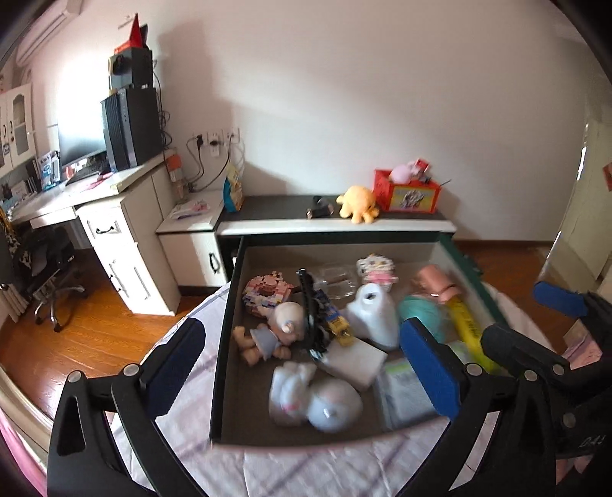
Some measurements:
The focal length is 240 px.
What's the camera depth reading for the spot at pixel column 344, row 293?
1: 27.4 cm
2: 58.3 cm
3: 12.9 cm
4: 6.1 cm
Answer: 1
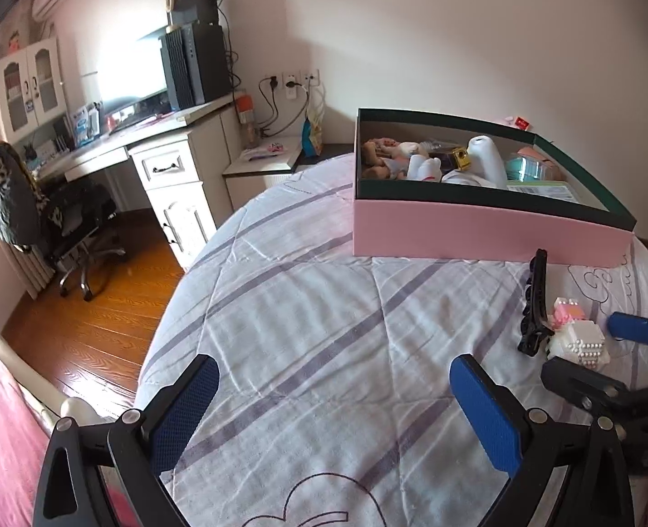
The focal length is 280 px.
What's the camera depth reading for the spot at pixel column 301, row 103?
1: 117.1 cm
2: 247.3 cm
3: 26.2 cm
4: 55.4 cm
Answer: 1
